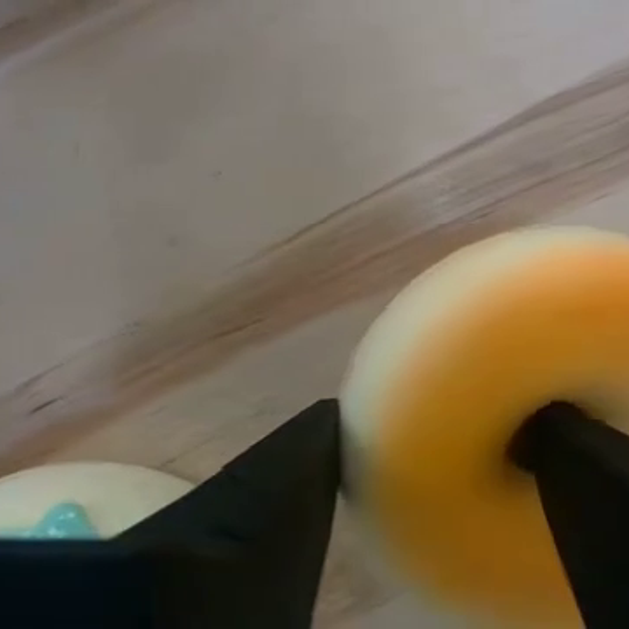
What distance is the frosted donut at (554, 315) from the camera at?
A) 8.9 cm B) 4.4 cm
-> A
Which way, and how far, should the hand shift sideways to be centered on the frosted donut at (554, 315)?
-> Right by 1.6 cm
